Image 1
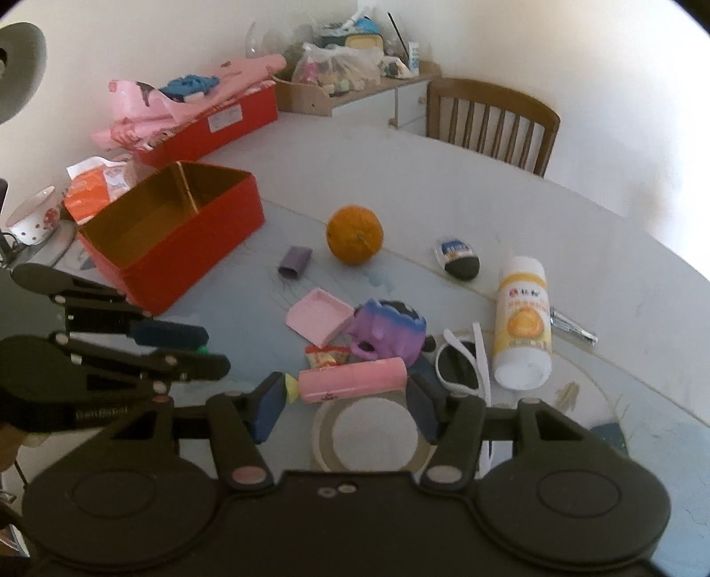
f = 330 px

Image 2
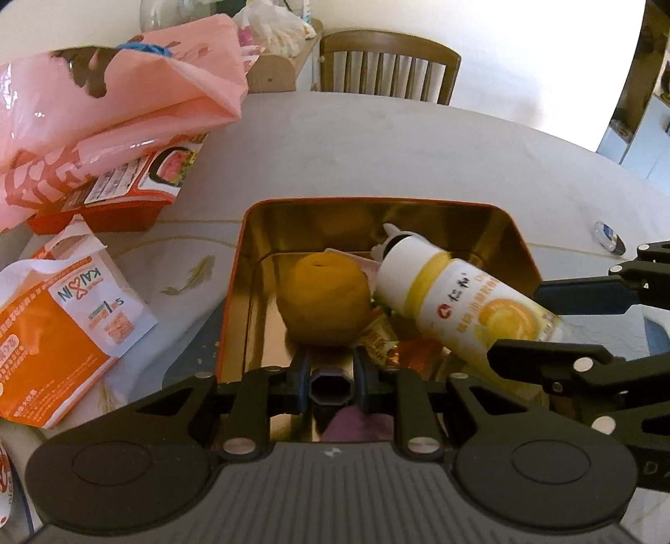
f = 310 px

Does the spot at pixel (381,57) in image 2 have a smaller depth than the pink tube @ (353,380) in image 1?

no

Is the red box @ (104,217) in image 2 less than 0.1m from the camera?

no

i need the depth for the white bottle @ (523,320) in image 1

0.211m

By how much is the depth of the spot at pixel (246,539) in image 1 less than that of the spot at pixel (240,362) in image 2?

0.121m

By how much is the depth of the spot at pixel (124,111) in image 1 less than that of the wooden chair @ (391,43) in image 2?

0.354m

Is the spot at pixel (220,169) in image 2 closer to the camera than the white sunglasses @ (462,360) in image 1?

no

